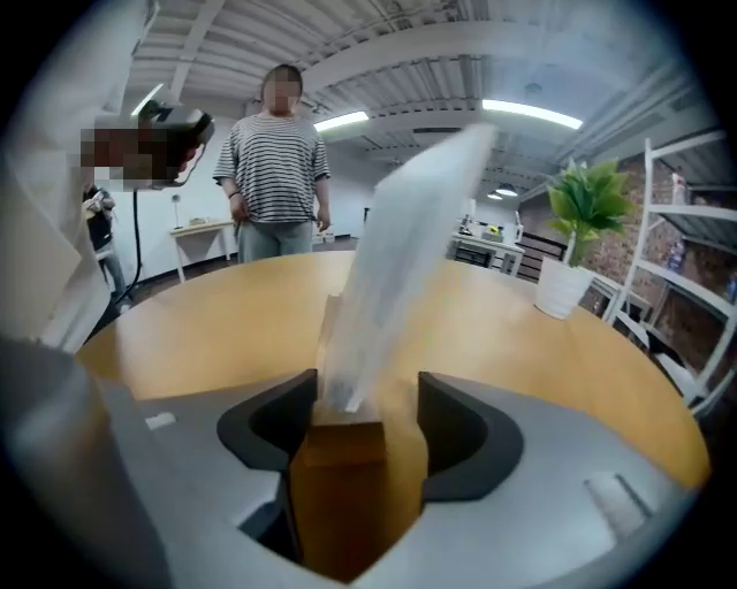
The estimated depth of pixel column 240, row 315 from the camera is 20cm.
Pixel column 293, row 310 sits 22cm from the camera.
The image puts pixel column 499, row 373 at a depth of 14cm.
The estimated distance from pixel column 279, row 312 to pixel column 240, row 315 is 5cm.
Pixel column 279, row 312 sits 21cm from the camera.
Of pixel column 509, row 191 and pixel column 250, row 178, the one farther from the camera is pixel column 509, row 191.
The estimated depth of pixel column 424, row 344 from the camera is 18cm.
